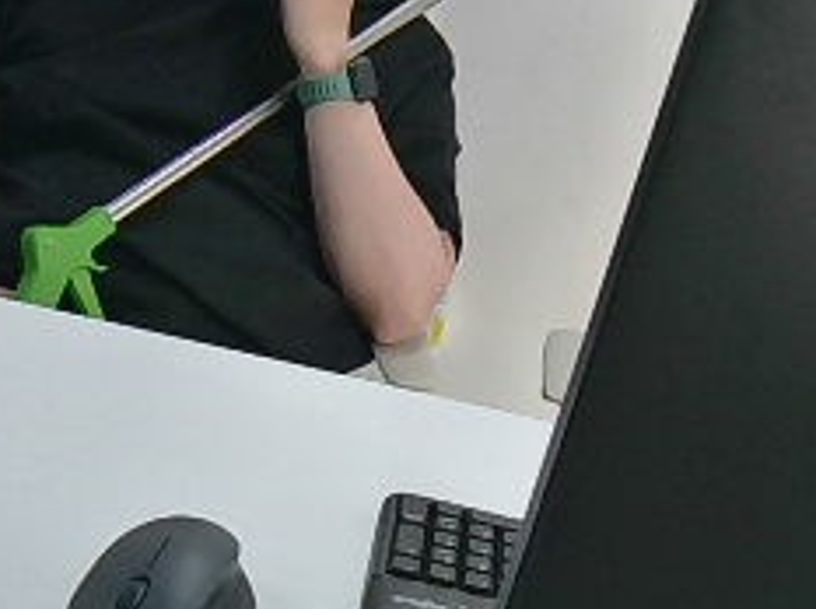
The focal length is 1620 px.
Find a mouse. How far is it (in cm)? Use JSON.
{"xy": [166, 586], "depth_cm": 74.0}
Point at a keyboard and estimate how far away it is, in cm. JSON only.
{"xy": [436, 568], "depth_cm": 83.6}
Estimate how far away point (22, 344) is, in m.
0.989
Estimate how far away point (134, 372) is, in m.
0.994
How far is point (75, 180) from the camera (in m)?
1.376
